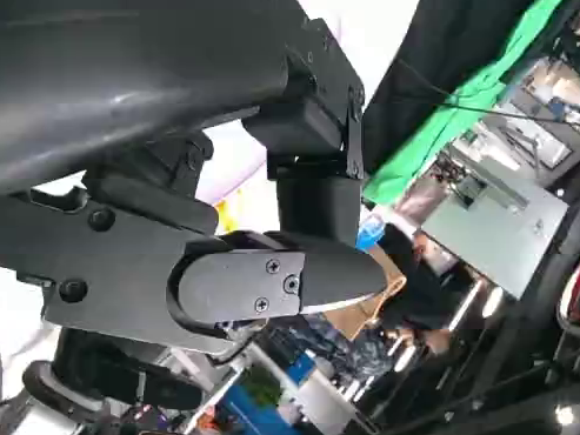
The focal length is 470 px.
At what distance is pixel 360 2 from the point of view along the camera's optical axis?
0.430 meters

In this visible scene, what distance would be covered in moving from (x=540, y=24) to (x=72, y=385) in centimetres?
95.5

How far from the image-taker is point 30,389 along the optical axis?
0.385 m

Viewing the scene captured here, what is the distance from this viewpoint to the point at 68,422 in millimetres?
385

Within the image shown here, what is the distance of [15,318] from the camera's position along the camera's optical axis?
13.36 inches

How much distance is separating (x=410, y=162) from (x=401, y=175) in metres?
0.045

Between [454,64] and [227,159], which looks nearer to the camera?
[227,159]

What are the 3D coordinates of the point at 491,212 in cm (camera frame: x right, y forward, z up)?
(67.0, 153.3, 1.8)

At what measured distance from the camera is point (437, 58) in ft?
2.801

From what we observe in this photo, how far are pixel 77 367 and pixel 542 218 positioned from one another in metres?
1.548

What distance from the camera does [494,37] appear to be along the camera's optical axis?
30.47 inches

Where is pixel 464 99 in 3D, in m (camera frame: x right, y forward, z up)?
(0.339, 0.896, 0.231)

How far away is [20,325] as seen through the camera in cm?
35.2

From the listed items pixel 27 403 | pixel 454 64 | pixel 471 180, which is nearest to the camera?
pixel 27 403

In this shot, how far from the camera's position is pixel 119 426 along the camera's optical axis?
451mm

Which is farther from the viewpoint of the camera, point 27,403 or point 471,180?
point 471,180

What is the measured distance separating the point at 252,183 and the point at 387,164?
56.6 cm

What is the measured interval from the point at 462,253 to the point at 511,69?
57.5 centimetres

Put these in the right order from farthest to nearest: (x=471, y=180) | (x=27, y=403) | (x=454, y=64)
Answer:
(x=471, y=180), (x=454, y=64), (x=27, y=403)

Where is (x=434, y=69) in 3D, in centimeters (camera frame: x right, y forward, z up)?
(27.3, 87.0, 28.0)

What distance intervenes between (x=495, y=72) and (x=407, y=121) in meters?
0.193

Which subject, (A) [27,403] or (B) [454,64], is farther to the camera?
(B) [454,64]

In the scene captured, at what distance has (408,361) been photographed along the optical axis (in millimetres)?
5319
